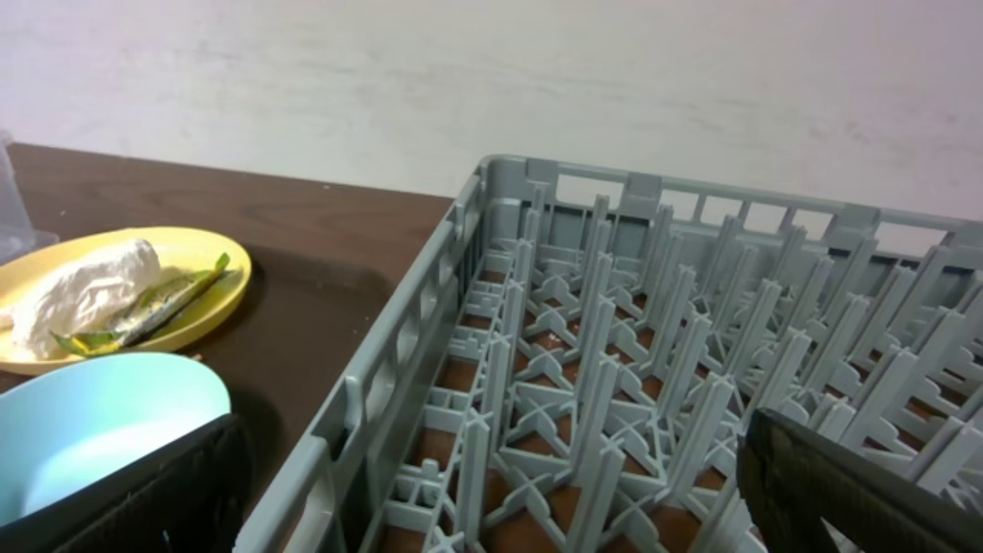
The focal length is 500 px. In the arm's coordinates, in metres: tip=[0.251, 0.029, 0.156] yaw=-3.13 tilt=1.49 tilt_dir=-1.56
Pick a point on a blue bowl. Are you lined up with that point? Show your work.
Blue bowl: at (92, 430)
Spot straight below the gripper: below the image
Gap right in the image ≈ -0.203 m
Gap up in the image ≈ 0.120 m
Image right, in the arm's axes = (cos(yaw), sin(yaw)) = (cos(-3.13), sin(-3.13)) = (-1.000, -0.012)
Image up, in the arm's axes = (-sin(yaw), cos(yaw)) = (0.012, -1.000)
Move = gap right × image right + gap up × image up = -0.203 × (-1.000, -0.012) + 0.120 × (0.012, -1.000) = (0.204, -0.118) m
Target = tip + move = (0.251, 0.029) + (0.204, -0.118) = (0.455, -0.089) m
Distance to move = √(0.204² + (-0.118)²) = 0.236 m
Lined up (within 0.02 m)? 0.236 ≥ 0.02, so no
